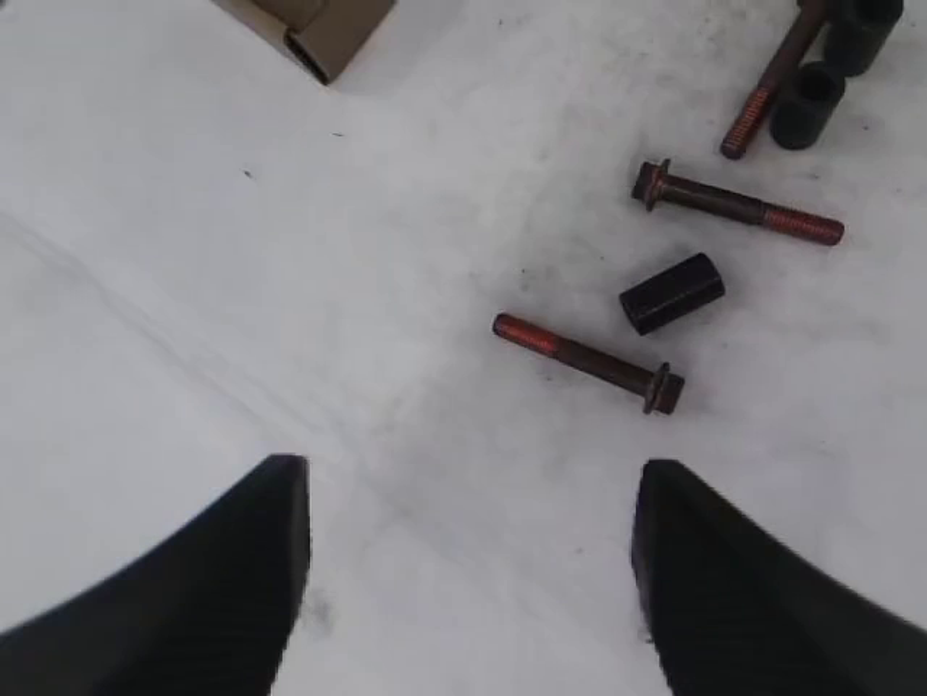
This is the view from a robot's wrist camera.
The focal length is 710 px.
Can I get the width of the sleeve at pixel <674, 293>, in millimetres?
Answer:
17 mm
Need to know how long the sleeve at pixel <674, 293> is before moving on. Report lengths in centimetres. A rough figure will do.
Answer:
4 cm
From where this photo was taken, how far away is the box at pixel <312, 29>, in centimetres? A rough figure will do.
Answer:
28 cm
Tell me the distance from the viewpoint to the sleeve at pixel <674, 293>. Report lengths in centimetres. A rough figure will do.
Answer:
26 cm
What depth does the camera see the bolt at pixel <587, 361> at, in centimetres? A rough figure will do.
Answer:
27 cm
